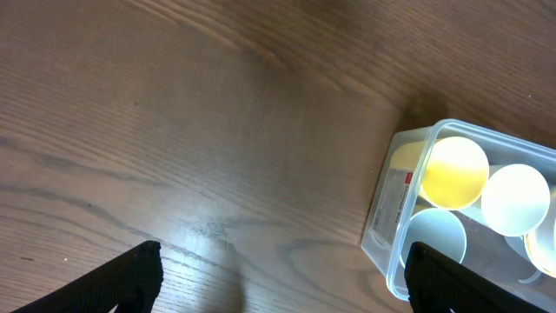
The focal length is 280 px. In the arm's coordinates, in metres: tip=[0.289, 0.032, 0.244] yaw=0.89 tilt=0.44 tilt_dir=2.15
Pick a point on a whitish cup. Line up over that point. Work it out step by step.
Whitish cup: at (435, 229)
Going straight down, the gripper lands at: (249, 174)
Gap right in the image ≈ 0.198 m
Gap up in the image ≈ -0.052 m
Image right, in the arm's axes = (cos(yaw), sin(yaw)) = (cos(0.89), sin(0.89)) = (0.629, 0.777)
Image up, in the arm's axes = (-sin(yaw), cos(yaw)) = (-0.777, 0.629)
Move = gap right · image right + gap up · image up = 0.198 · (0.629, 0.777) + (-0.052) · (-0.777, 0.629) = (0.165, 0.121) m
Goal = tip + move = (0.289, 0.032) + (0.165, 0.121) = (0.454, 0.153) m
Length of the move = √(0.165² + 0.121²) = 0.205 m
Lined up before the move (within 0.02 m)? 0.205 ≥ 0.02, so no
